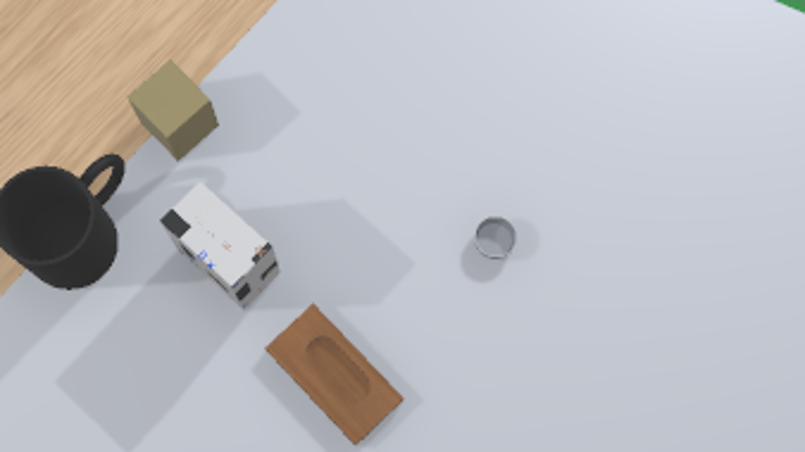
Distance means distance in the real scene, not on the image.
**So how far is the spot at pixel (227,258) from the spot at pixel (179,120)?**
~5 inches.

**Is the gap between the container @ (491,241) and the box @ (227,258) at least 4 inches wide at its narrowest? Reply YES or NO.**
YES.

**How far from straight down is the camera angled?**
~14°.

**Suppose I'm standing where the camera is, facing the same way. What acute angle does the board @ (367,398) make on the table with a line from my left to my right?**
~46°.

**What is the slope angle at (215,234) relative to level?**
~0°.

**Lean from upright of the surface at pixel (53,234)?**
~90°.

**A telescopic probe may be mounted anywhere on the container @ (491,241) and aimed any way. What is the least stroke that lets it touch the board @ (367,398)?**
~5 inches.

